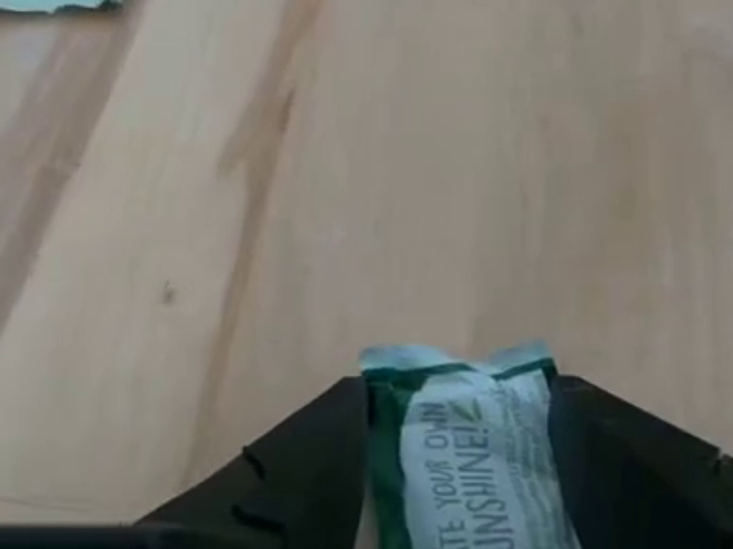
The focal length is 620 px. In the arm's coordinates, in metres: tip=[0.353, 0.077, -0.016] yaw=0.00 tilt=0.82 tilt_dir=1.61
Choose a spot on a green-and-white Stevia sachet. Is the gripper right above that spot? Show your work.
Green-and-white Stevia sachet: at (475, 492)
Going straight down, the gripper lands at: (460, 400)
Offset right in the picture ~ 0.002 m
Offset up in the picture ~ -0.017 m
Picture right, in the arm's axes = (cos(yaw), sin(yaw)) = (cos(0.00), sin(0.00)) = (1.000, 0.000)
Picture up, in the arm's axes = (-sin(yaw), cos(yaw)) = (0.000, 1.000)
Move = offset right * picture right + offset up * picture up = 0.002 * (1.000, 0.000) + (-0.017) * (0.000, 1.000) = (0.002, -0.017) m
Goal = tip + move = (0.353, 0.077) + (0.002, -0.017) = (0.355, 0.060) m
Length of the move = sqrt(0.002**2 + (-0.017)**2) = 0.017 m
Lined up (within 0.02 m)? 0.017 < 0.02, so yes
